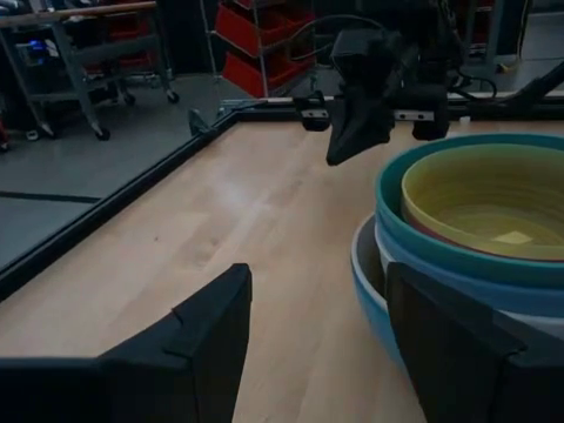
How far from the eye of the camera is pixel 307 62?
10.924ft

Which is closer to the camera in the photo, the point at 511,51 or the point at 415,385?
the point at 415,385

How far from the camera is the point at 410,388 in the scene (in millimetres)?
237

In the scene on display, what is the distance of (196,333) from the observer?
2.59 inches

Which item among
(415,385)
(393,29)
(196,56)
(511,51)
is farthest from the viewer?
(196,56)

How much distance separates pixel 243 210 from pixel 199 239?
7.0 cm

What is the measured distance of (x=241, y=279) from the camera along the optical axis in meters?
0.093

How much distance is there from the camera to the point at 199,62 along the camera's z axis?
13.951 ft

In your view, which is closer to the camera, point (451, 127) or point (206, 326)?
point (206, 326)

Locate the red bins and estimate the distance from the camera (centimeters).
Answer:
[262, 28], 267.5 centimeters

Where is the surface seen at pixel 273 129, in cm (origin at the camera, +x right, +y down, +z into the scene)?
(-1.6, -15.4, 72.0)

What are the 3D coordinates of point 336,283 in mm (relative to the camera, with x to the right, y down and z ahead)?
(48, 63, 330)

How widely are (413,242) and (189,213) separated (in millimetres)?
337

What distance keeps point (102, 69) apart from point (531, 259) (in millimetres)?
3914

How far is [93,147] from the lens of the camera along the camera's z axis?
9.656 feet

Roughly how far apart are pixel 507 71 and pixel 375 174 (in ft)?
11.931

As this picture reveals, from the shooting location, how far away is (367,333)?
11.03 inches

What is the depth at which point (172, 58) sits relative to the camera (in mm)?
4310
